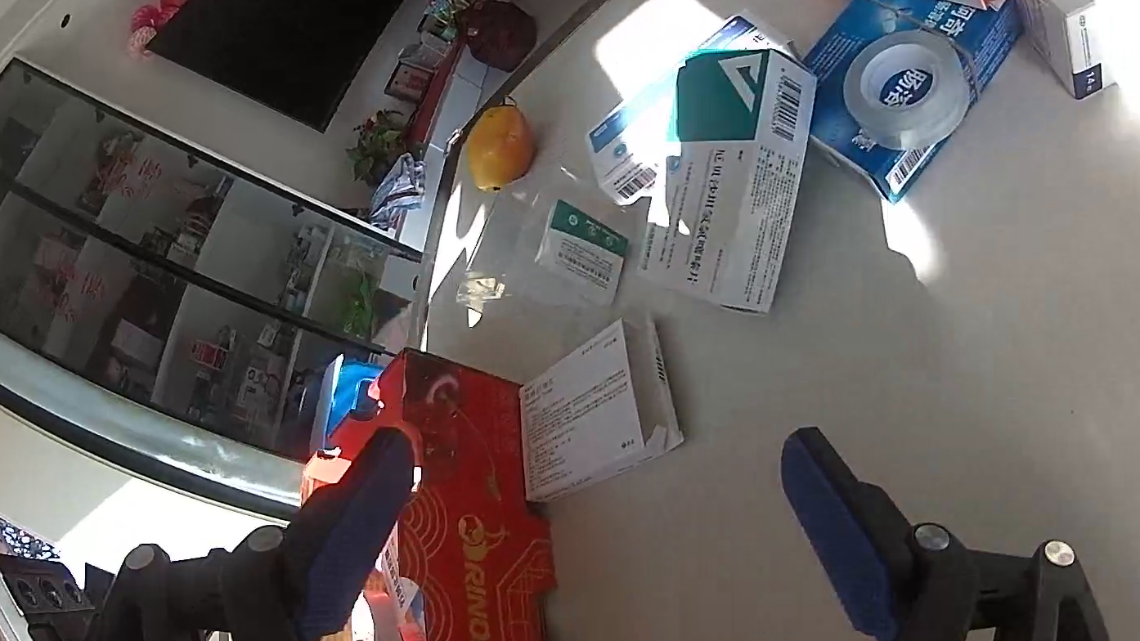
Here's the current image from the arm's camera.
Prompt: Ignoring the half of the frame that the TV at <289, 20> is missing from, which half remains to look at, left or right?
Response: left

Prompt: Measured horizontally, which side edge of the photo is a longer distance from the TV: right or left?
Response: right

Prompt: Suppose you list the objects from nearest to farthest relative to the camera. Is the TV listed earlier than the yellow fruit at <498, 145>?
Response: no

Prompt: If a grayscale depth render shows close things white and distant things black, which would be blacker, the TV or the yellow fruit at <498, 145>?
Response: the TV

